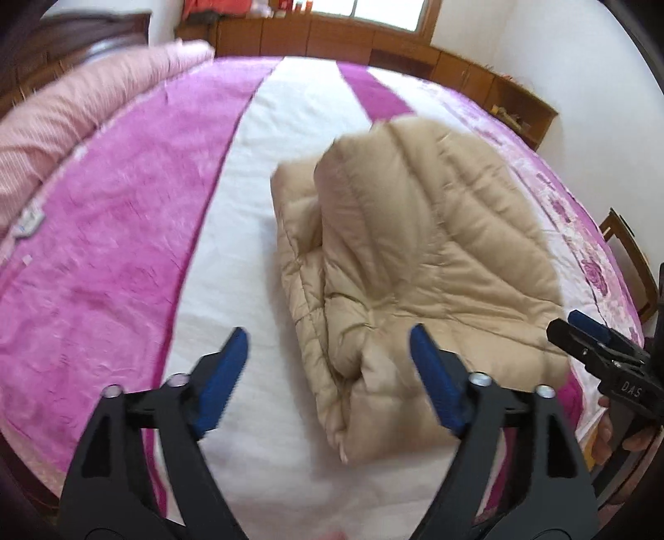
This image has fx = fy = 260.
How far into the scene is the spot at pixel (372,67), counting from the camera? About 1655 mm
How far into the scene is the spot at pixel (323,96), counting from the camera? About 576 mm
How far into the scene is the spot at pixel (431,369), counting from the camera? About 82 mm
